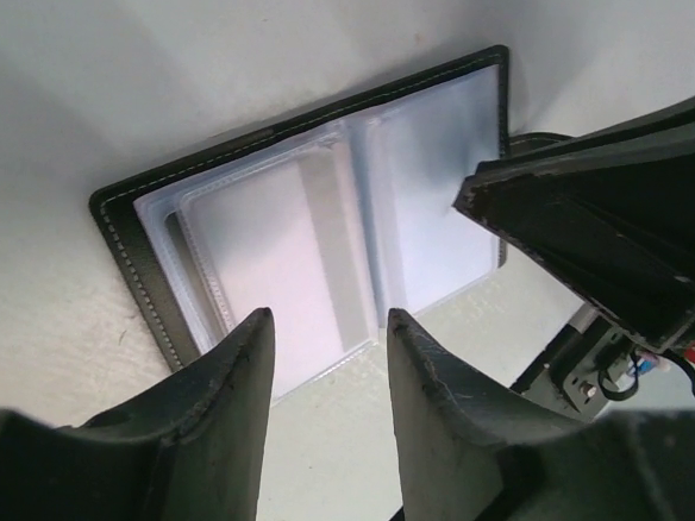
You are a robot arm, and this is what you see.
- What's the distance from my viewpoint to the point at (393, 258) (cm)? Return JSON.
- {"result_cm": 21.6}
- What's the distance from my viewpoint to the point at (461, 432) (cm)? Return JSON.
- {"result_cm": 6.3}
- What's the distance from my viewpoint to the point at (433, 474) (cm)? Return JSON.
- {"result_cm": 7.7}
- What's the distance from my viewpoint to the point at (533, 410) (cm)? Return JSON.
- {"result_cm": 7.7}
